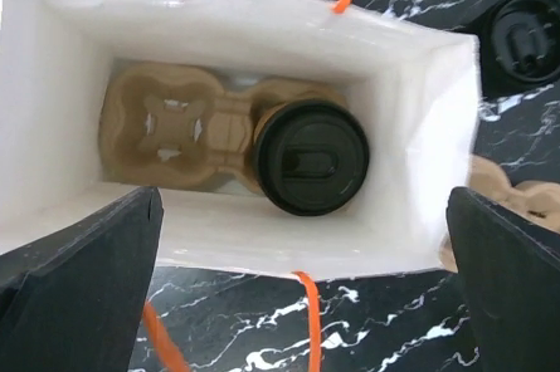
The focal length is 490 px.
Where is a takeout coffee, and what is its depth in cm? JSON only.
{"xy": [311, 157], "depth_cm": 36.0}
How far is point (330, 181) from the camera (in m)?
0.364
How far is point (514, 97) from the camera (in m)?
0.528
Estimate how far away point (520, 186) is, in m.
0.470
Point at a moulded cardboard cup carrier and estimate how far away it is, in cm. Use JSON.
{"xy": [173, 132], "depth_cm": 46.1}
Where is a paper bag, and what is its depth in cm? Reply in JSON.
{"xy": [40, 76], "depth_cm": 24.6}
